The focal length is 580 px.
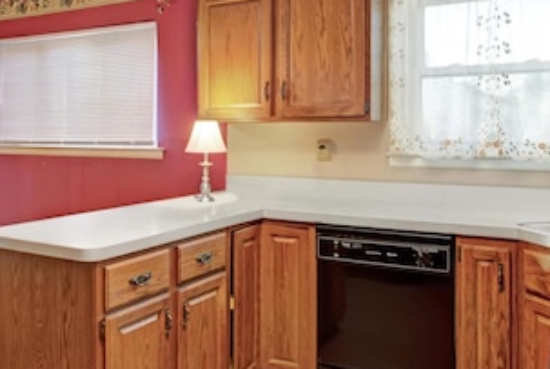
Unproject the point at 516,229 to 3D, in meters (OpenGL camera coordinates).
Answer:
(0.94, -0.17, -2.33)

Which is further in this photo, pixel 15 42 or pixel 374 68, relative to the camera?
pixel 15 42

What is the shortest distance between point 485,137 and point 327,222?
0.91 m

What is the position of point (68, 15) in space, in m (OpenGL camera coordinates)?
(-1.59, 1.30, -4.31)

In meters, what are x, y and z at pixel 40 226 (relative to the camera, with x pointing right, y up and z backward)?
(-0.91, -0.16, -2.25)

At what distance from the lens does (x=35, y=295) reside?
2023 millimetres

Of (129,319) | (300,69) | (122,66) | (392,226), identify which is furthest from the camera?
(122,66)

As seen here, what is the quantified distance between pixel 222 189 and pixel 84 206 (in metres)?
1.33

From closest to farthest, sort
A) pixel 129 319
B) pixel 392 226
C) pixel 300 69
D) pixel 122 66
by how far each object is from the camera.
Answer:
1. pixel 129 319
2. pixel 392 226
3. pixel 300 69
4. pixel 122 66

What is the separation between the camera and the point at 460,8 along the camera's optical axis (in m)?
2.87

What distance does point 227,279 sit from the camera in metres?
2.64

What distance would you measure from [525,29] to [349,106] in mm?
901

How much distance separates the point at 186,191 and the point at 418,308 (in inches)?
71.5

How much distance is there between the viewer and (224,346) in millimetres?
2636

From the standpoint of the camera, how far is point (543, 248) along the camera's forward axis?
2241 millimetres

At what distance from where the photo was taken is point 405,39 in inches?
118

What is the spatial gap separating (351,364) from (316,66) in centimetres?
142

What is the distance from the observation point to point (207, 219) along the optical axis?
2.49 m

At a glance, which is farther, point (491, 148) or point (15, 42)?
point (15, 42)

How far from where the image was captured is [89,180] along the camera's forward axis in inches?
169

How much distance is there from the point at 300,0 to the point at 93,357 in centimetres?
194

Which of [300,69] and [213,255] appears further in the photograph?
[300,69]

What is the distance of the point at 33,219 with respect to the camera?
4610 millimetres
